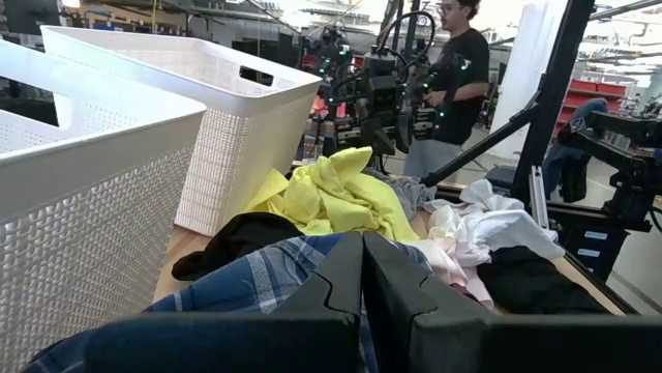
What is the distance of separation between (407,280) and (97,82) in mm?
283

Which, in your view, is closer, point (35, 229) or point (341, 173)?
point (35, 229)

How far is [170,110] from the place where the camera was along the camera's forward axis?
0.251m

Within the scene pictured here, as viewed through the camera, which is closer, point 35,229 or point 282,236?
point 35,229

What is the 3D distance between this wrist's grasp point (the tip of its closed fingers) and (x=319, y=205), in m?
0.365

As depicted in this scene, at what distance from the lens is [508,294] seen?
15.77 inches

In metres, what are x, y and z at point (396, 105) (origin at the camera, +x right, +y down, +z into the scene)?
(0.110, -0.147, 0.583)

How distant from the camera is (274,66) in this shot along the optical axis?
0.728 metres

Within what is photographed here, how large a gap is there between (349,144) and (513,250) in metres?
0.313

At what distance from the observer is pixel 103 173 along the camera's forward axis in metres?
0.151

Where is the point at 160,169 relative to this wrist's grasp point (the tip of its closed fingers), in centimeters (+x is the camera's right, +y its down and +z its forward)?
(-11.6, -3.2, 9.6)

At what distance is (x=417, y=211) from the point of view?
686 mm

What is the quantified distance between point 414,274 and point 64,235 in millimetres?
149

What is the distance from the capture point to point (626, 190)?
740 mm

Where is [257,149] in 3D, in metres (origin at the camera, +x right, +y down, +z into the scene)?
(-0.108, -0.057, 0.474)

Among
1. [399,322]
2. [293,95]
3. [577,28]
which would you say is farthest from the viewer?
[577,28]

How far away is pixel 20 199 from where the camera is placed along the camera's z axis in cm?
11.2

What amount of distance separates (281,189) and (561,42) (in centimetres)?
59.8

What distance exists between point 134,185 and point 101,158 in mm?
40

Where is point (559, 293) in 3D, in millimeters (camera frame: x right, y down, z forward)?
(255, 117, 374)

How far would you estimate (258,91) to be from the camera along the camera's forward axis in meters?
0.743

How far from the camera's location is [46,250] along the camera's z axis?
0.438ft

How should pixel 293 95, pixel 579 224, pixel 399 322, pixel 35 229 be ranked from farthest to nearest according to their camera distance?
pixel 579 224 → pixel 293 95 → pixel 35 229 → pixel 399 322

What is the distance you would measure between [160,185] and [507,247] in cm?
48.8

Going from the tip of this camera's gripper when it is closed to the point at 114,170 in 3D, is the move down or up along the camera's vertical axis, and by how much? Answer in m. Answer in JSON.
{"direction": "up", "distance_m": 0.028}

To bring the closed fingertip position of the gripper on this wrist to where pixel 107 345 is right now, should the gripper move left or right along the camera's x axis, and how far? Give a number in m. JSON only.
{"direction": "left", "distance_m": 0.033}
